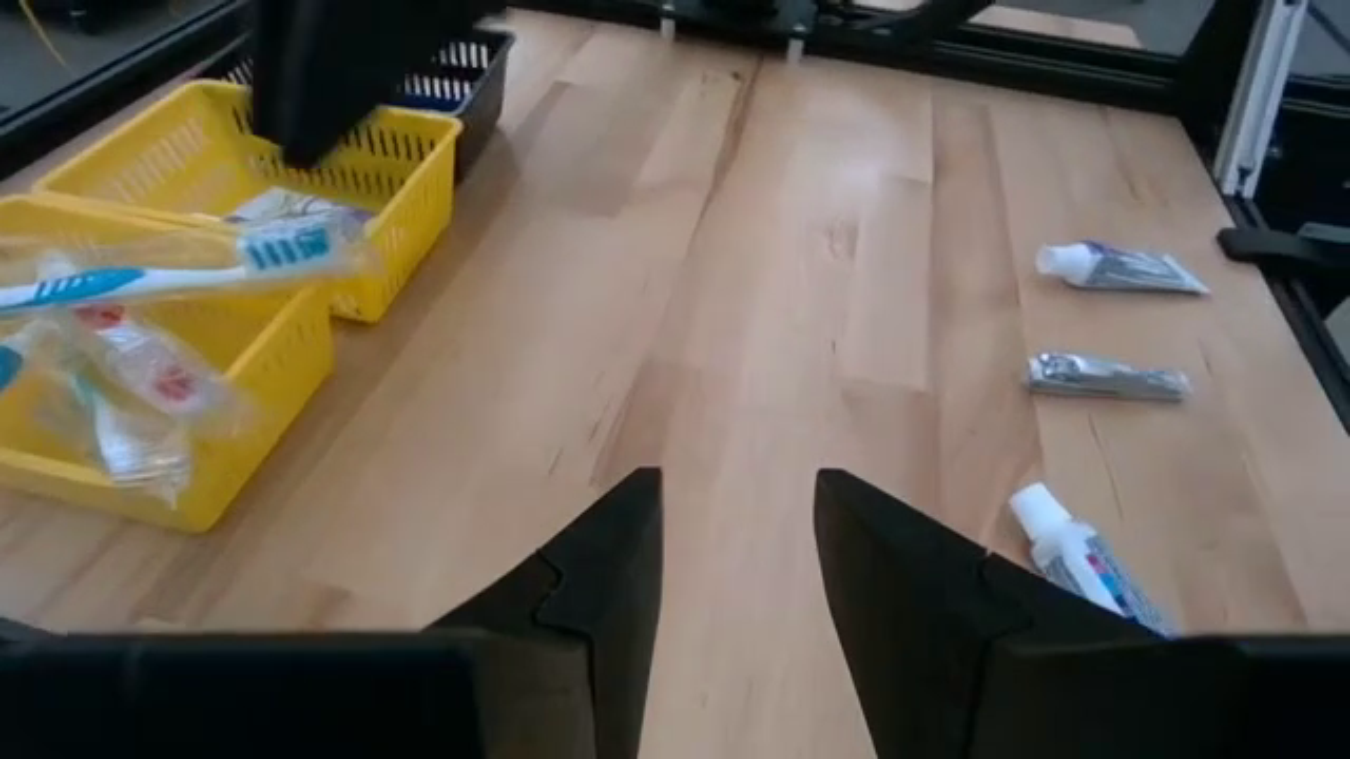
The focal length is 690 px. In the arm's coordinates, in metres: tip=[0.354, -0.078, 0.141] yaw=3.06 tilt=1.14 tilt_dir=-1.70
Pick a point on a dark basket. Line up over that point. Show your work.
Dark basket: at (452, 74)
Going straight down, the gripper lands: below the image
Offset right in the image ≈ -0.152 m
Offset up in the image ≈ 0.398 m
Image right, in the arm's axes = (cos(yaw), sin(yaw)) = (cos(3.06), sin(3.06)) = (-0.997, 0.082)
Image up, in the arm's axes = (-sin(yaw), cos(yaw)) = (-0.082, -0.997)
Move = offset right · image right + offset up · image up = -0.152 · (-0.997, 0.082) + 0.398 · (-0.082, -0.997) = (0.119, -0.409) m
Target = tip + move = (0.354, -0.078) + (0.119, -0.409) = (0.473, -0.487) m
Distance to move = √(0.119² + (-0.409)²) = 0.426 m
Lined up before the move (within 0.02 m)? 0.426 ≥ 0.02, so no
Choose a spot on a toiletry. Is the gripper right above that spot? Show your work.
Toiletry: at (1100, 266)
Going straight down, the gripper lands: below the image
Offset right in the image ≈ 0.231 m
Offset up in the image ≈ 0.246 m
Image right, in the arm's axes = (cos(yaw), sin(yaw)) = (cos(3.06), sin(3.06)) = (-0.997, 0.082)
Image up, in the arm's axes = (-sin(yaw), cos(yaw)) = (-0.082, -0.997)
Move = offset right · image right + offset up · image up = 0.231 · (-0.997, 0.082) + 0.246 · (-0.082, -0.997) = (-0.250, -0.226) m
Target = tip + move = (0.354, -0.078) + (-0.250, -0.226) = (0.104, -0.304) m
Distance to move = √((-0.250)² + (-0.226)²) = 0.337 m
Lined up (within 0.02 m)? 0.337 ≥ 0.02, so no
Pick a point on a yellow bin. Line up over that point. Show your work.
Yellow bin: at (180, 165)
Going straight down, the gripper lands: below the image
Offset right in the image ≈ -0.265 m
Offset up in the image ≈ 0.269 m
Image right, in the arm's axes = (cos(yaw), sin(yaw)) = (cos(3.06), sin(3.06)) = (-0.997, 0.082)
Image up, in the arm's axes = (-sin(yaw), cos(yaw)) = (-0.082, -0.997)
Move = offset right · image right + offset up · image up = -0.265 · (-0.997, 0.082) + 0.269 · (-0.082, -0.997) = (0.242, -0.290) m
Target = tip + move = (0.354, -0.078) + (0.242, -0.290) = (0.596, -0.368) m
Distance to move = √(0.242² + (-0.290)²) = 0.378 m
Lined up before the move (within 0.02 m)? 0.378 ≥ 0.02, so no
